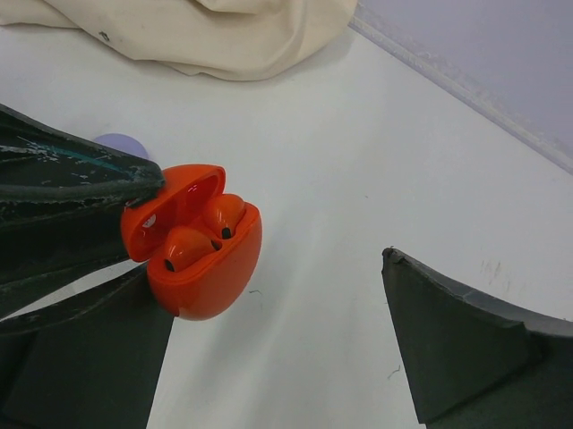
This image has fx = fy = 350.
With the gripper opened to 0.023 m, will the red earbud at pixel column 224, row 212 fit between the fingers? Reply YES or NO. YES
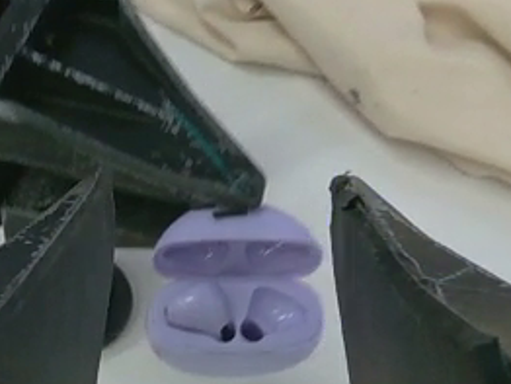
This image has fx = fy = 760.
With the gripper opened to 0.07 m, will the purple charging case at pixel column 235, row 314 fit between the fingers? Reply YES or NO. YES
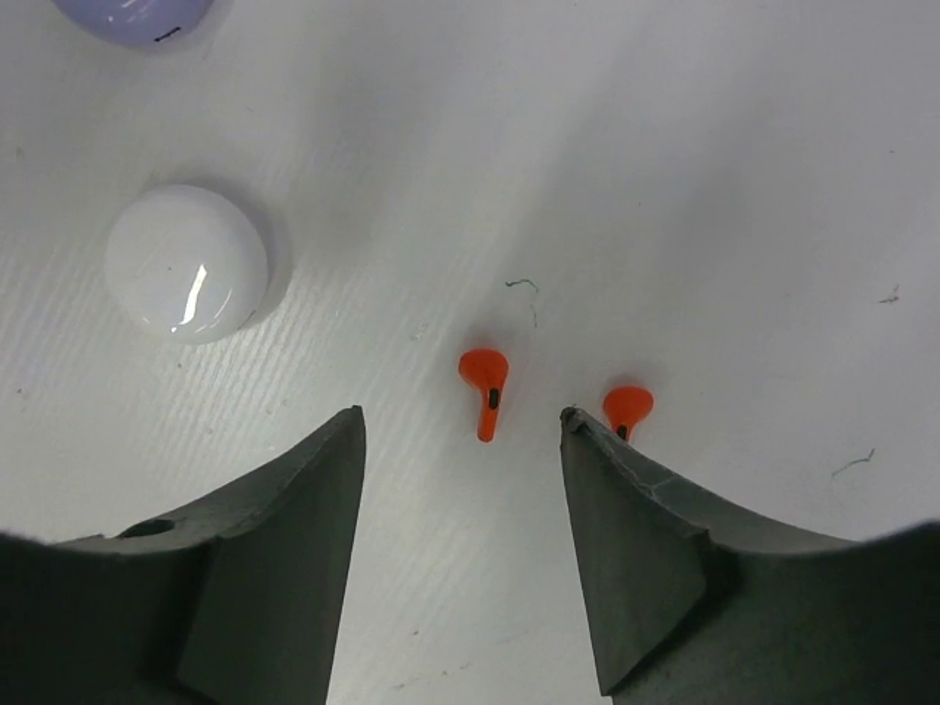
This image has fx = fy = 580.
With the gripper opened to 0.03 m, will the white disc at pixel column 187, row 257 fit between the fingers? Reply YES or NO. NO
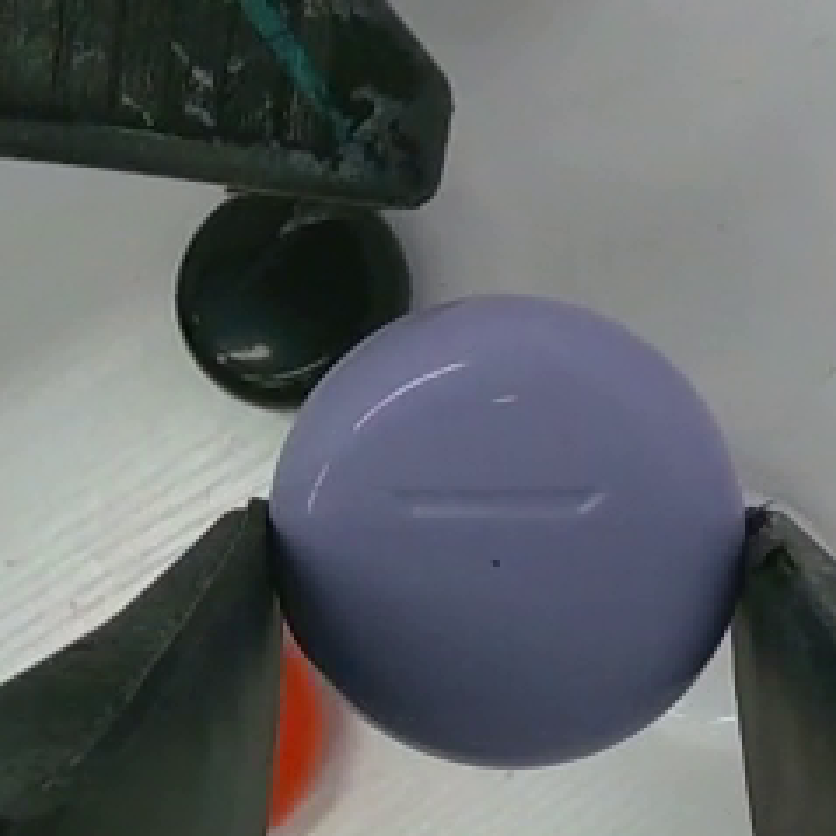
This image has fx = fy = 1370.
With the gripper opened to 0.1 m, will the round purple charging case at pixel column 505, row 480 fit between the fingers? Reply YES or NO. YES
